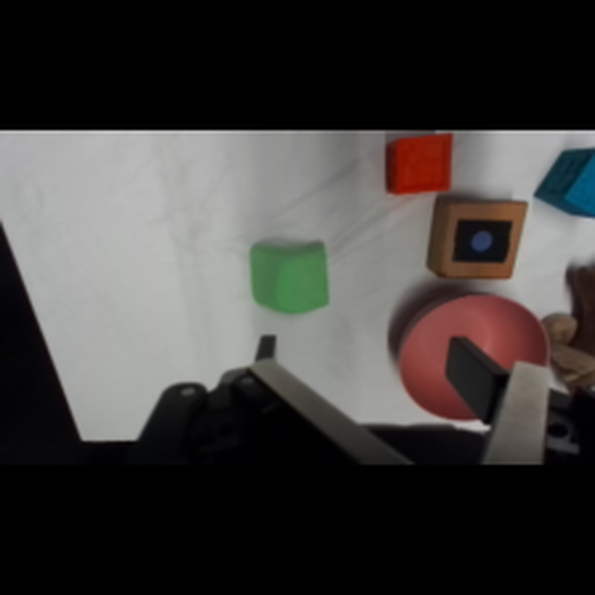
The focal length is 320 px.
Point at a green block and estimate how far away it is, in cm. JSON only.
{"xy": [288, 277], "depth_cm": 38.6}
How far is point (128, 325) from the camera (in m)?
0.466
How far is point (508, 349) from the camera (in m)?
0.427
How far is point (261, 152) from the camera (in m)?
0.382
